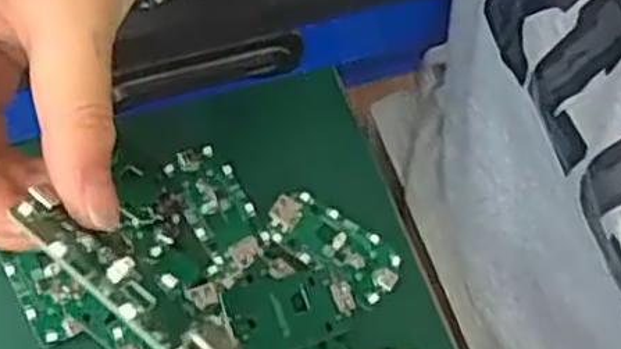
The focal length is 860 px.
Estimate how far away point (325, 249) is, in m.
0.40
